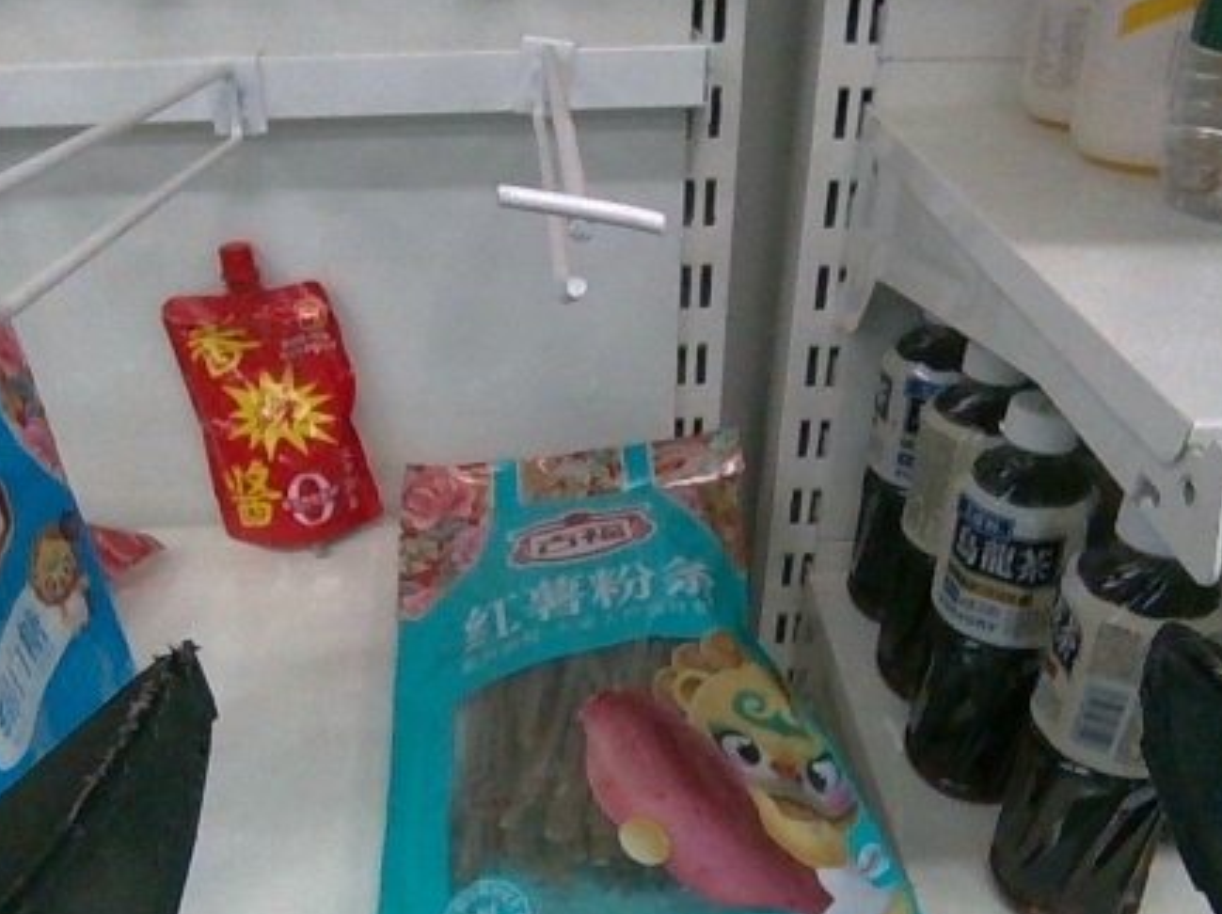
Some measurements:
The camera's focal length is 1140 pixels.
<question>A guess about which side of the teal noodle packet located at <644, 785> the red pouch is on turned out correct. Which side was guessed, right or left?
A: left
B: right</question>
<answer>A: left</answer>
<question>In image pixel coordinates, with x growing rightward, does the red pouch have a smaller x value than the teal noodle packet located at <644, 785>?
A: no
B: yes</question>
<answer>B: yes</answer>
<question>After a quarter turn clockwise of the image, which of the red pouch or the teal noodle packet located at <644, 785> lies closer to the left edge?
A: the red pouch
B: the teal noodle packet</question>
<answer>B: the teal noodle packet</answer>
